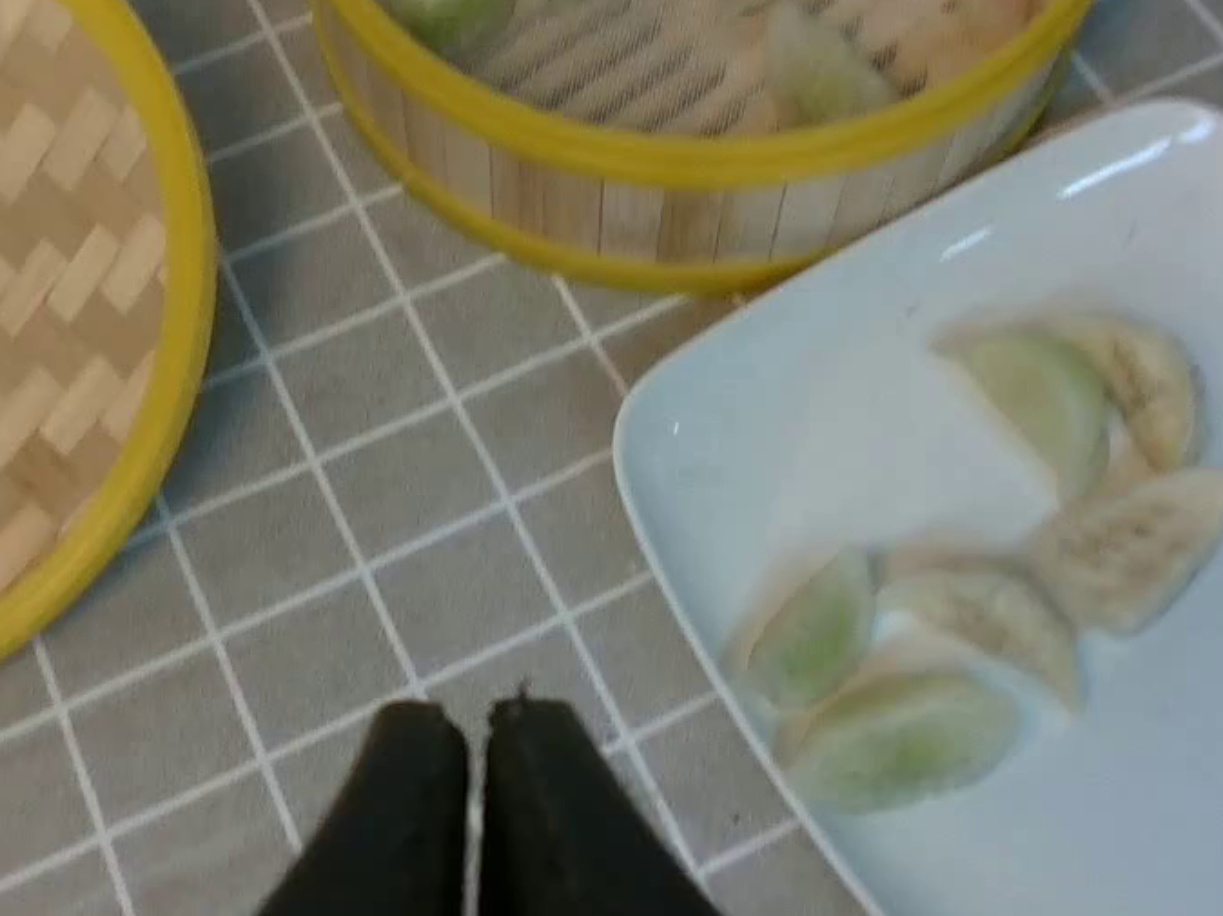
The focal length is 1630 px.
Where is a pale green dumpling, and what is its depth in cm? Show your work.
Position in the image: (919, 731)
Endpoints: (785, 772), (1017, 703)
Size in the image = √((1017 - 785)² + (772 - 703)²) = 242 px
Actual size ≈ 6.3 cm
Distance from the camera = focal length × actual size / size in the image = 1630 × 6.3 / 242 = 42.4 cm
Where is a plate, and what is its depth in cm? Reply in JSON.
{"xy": [1169, 895], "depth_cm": 42.3}
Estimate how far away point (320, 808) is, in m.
0.452
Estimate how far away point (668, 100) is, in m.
0.504
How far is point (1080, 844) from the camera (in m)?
0.430
